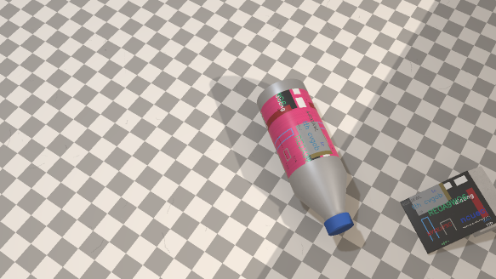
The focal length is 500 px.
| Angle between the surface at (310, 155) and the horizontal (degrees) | 10 |
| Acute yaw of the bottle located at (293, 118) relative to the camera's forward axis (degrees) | 15 |
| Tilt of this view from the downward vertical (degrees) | 28 |
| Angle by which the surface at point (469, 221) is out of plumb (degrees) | 72 |
